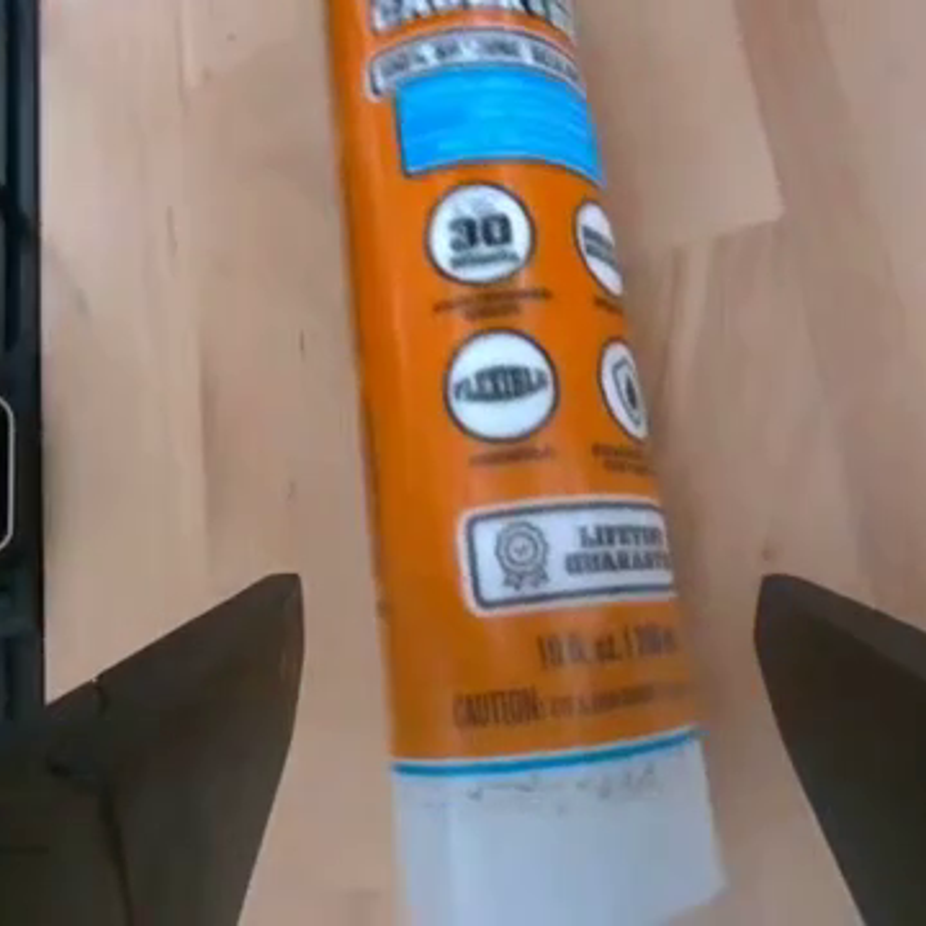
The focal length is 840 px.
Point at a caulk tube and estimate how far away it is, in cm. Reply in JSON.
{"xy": [551, 783], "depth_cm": 10.9}
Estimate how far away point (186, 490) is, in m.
0.204
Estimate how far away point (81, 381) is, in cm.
22.6
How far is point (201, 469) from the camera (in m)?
0.203
